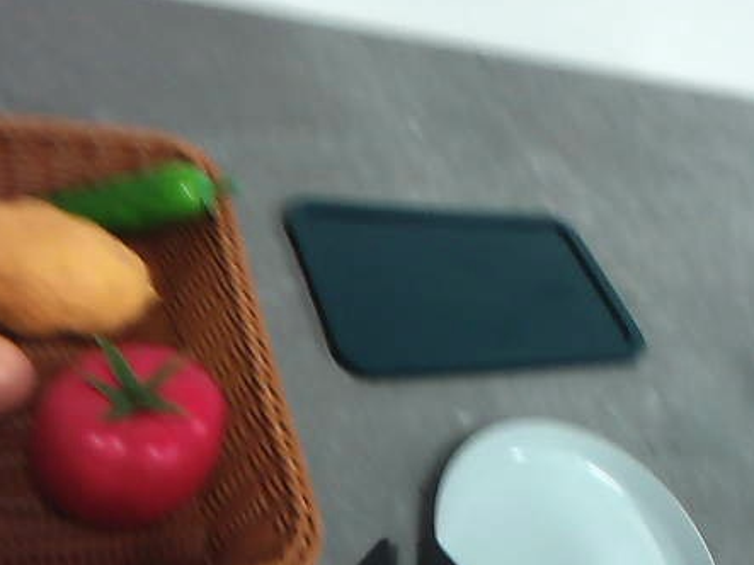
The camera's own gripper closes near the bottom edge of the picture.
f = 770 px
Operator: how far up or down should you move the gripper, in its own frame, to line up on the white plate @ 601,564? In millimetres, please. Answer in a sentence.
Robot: The TCP, moving up or down in the gripper's own frame to center on the white plate @ 601,564, needs to go 198 mm down.
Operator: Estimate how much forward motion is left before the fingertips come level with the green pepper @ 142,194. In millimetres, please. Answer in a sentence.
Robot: The axial distance from the jaws to the green pepper @ 142,194 is 320 mm.
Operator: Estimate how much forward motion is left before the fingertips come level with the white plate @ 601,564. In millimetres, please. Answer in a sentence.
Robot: The axial distance from the jaws to the white plate @ 601,564 is 290 mm.
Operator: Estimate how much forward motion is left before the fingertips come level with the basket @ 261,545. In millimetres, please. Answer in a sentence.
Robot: The axial distance from the jaws to the basket @ 261,545 is 187 mm.
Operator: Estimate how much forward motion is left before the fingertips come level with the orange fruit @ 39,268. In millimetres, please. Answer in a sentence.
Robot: The axial distance from the jaws to the orange fruit @ 39,268 is 249 mm.
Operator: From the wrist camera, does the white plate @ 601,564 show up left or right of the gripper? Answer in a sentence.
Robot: Horizontally, the white plate @ 601,564 is offset from the gripper to the right.
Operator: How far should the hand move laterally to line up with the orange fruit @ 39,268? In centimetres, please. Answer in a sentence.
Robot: The lateral offset of the orange fruit @ 39,268 from the gripper fingertips is 17.1 cm left.
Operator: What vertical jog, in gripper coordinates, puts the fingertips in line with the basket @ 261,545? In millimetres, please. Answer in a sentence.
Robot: The gripper's vertical error to the basket @ 261,545, expressed in its own frame, is 118 mm down.
